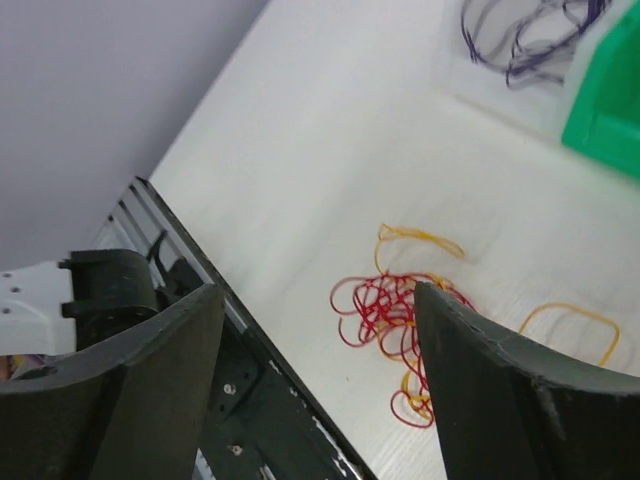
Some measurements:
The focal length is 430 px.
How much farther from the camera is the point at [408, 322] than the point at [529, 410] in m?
0.272 m
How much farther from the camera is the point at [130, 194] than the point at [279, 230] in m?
0.202 m
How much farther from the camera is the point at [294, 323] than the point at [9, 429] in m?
0.354 m
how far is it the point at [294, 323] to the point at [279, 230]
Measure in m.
0.102 m
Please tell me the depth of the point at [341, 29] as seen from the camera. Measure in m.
0.499 m
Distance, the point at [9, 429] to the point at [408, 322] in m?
0.310 m
